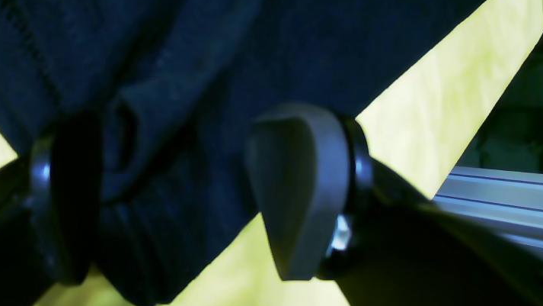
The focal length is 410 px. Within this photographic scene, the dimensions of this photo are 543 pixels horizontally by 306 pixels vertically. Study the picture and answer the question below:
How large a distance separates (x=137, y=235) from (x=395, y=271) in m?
0.09

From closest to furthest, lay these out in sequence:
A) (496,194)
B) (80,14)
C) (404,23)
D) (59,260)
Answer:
(59,260), (80,14), (404,23), (496,194)

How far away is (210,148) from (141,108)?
0.108ft

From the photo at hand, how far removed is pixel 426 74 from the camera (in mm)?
297

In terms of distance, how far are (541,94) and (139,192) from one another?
120.5 centimetres

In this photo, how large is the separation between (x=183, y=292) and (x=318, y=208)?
0.09m

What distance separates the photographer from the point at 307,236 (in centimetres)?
9.1

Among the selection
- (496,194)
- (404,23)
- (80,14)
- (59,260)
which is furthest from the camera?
(496,194)

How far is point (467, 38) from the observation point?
0.34 metres

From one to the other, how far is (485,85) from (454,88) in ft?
0.22

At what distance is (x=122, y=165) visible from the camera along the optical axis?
11.6 cm

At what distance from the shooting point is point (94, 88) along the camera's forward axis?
4.52 inches

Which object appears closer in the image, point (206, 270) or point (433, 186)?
point (206, 270)

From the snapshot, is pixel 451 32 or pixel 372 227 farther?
pixel 451 32

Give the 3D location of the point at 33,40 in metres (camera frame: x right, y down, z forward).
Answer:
(-0.067, -0.032, 0.108)

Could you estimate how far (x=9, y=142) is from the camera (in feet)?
0.34

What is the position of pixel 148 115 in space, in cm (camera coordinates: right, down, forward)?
(-3.6, -1.1, 11.7)

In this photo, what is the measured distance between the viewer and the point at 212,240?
0.16 metres

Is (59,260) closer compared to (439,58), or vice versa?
(59,260)

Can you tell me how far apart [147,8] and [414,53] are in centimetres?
18.3

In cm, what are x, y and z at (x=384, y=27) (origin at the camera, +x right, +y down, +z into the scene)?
(5.9, -6.8, 24.1)

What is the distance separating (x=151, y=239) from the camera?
0.14 meters

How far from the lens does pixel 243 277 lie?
0.17m
